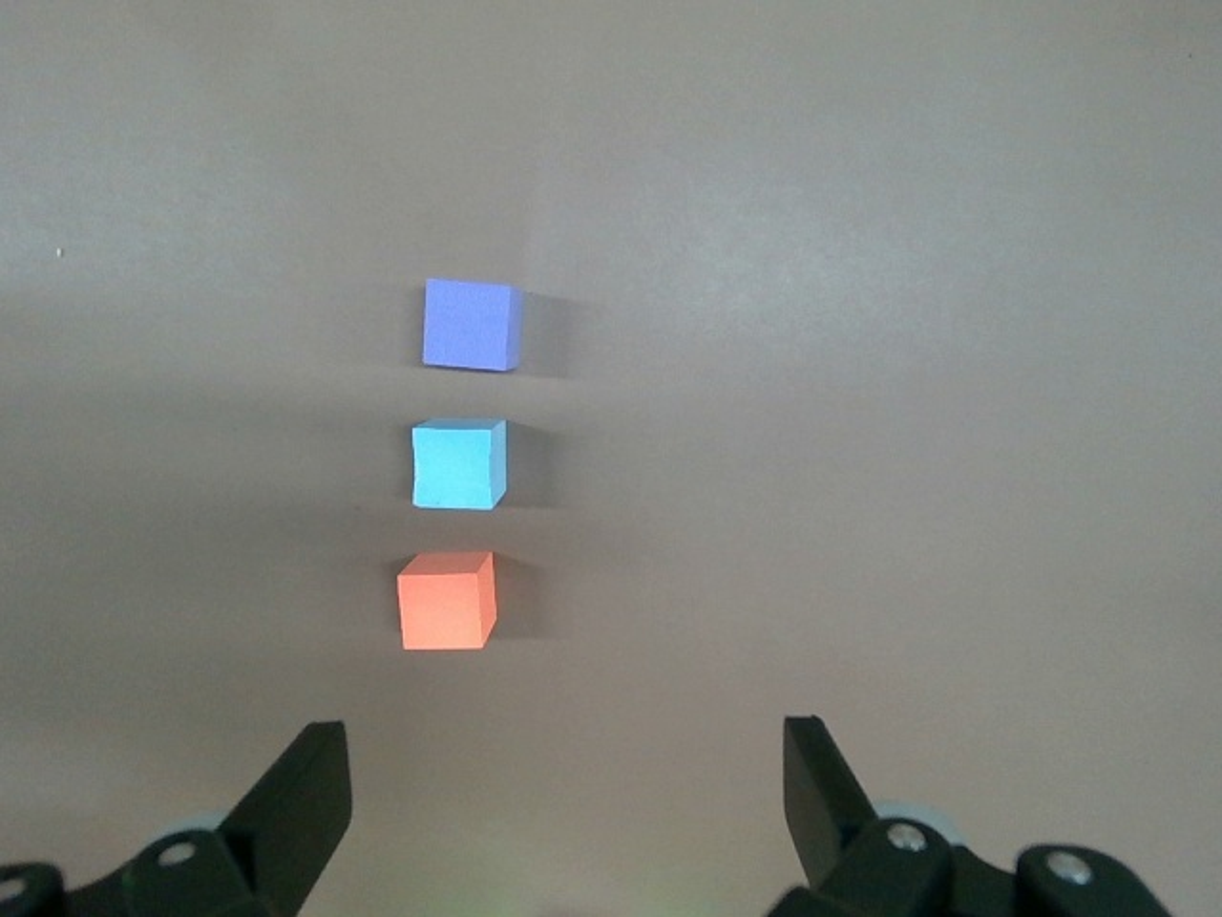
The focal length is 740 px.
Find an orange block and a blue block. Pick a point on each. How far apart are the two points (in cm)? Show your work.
Orange block: at (447, 591), depth: about 56.2 cm
Blue block: at (461, 453), depth: about 54.0 cm
Difference in the image plane: about 10.5 cm
Depth difference = 56.2 - 54.0 = 2.2 cm
Total distance = sqrt(difference in the image plane^2 + depth difference^2) = sqrt(10.5^2 + 2.2^2) = 10.7 cm
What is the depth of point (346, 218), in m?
0.570
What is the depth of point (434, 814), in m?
0.663
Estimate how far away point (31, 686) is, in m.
0.649
